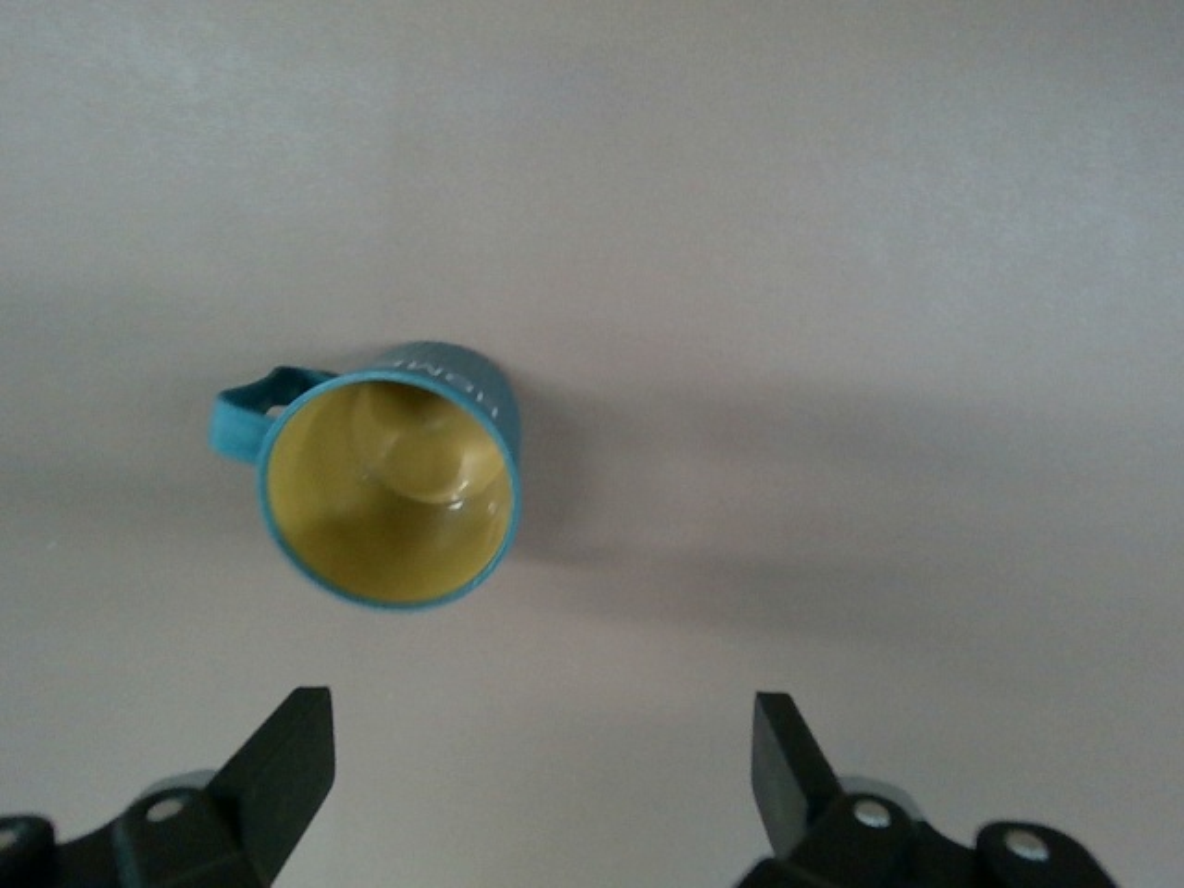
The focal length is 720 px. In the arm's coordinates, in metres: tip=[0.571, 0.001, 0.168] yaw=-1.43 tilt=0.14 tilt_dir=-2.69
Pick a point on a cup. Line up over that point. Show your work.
Cup: at (389, 485)
Going straight down, the gripper lands at: (552, 486)
Error right in the picture ~ -0.073 m
Error up in the picture ~ 0.002 m
Picture right, in the arm's axes = (cos(yaw), sin(yaw)) = (cos(-1.43), sin(-1.43)) = (0.140, -0.990)
Picture up, in the arm's axes = (-sin(yaw), cos(yaw)) = (0.990, 0.140)
Move = error right * picture right + error up * picture up = -0.073 * (0.140, -0.990) + 0.002 * (0.990, 0.140) = (-0.008, 0.073) m
Target = tip + move = (0.571, 0.001) + (-0.008, 0.073) = (0.563, 0.074) m
Distance to move = sqrt((-0.008)**2 + 0.073**2) = 0.073 m
Lined up before the move (within 0.02 m)? 0.073 >= 0.02, so no
